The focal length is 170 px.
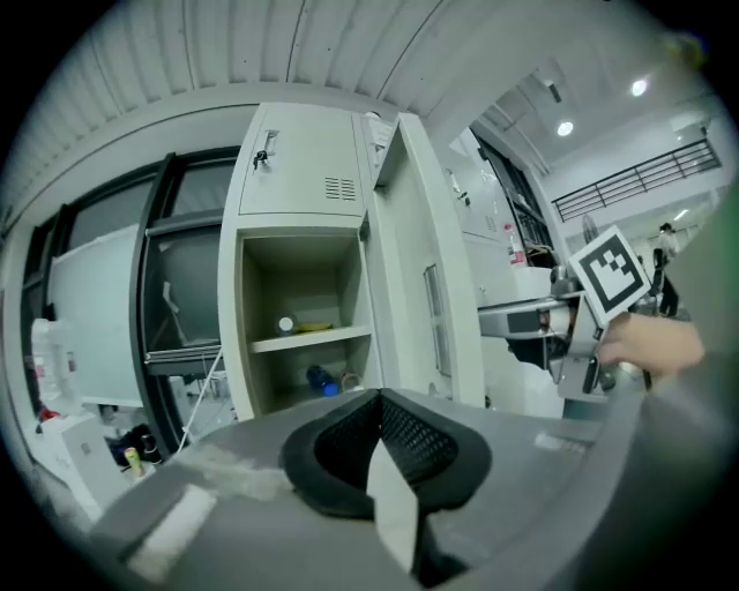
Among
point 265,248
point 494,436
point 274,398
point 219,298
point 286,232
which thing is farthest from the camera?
point 274,398

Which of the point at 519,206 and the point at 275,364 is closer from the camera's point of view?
the point at 275,364

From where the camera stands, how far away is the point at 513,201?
2.37m

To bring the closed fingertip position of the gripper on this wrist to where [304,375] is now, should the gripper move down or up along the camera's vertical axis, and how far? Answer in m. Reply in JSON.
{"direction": "down", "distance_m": 0.241}

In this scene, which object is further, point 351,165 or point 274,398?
point 274,398

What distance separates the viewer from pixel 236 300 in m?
0.25

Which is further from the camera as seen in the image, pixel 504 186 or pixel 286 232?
pixel 504 186

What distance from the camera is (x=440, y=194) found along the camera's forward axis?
0.10 meters

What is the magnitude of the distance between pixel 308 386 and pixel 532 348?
0.67m

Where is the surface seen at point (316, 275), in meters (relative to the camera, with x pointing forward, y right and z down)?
(0.691, -0.235, -0.105)

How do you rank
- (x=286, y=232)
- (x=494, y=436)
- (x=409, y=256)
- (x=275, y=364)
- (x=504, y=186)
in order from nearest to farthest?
1. (x=494, y=436)
2. (x=409, y=256)
3. (x=286, y=232)
4. (x=275, y=364)
5. (x=504, y=186)

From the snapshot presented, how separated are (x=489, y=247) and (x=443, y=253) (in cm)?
58.8

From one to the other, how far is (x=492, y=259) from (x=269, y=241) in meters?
0.67

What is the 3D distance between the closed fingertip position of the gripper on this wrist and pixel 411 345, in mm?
99

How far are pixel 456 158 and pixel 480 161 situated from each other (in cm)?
180.0

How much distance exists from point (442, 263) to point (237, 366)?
323 mm

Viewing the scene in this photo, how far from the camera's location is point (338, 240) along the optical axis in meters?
0.42

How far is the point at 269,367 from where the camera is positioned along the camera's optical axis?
569mm

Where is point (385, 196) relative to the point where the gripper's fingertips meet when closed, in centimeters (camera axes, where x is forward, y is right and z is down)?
(11.2, 0.7, -19.9)

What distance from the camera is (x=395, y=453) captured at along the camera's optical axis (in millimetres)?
84

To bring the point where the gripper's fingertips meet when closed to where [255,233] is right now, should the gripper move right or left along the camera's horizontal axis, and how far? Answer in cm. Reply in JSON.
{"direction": "left", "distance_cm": 23.5}

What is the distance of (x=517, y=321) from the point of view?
5.26 inches

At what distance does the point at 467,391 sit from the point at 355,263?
0.41 meters

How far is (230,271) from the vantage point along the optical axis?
246 mm

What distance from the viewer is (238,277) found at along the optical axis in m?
0.26

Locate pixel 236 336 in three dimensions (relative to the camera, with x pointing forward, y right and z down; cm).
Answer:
(23.8, -22.5, 5.8)

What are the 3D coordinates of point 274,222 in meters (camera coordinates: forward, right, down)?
(0.285, -0.187, -0.148)
